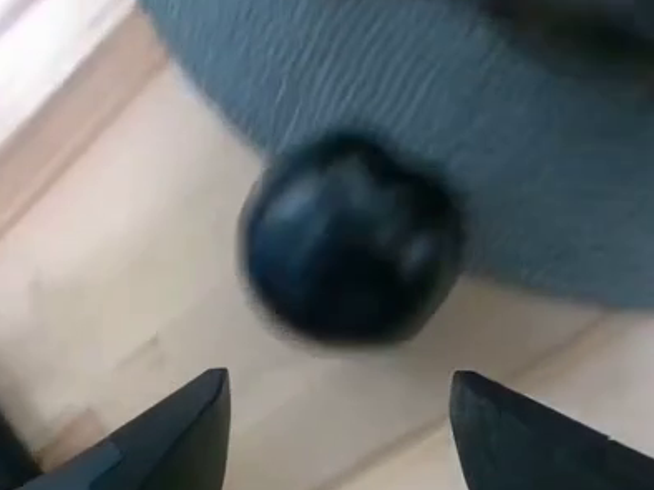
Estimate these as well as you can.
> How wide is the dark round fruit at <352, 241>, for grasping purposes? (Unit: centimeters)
Around 5.4 cm
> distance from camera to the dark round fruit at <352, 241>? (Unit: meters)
Around 0.120 m
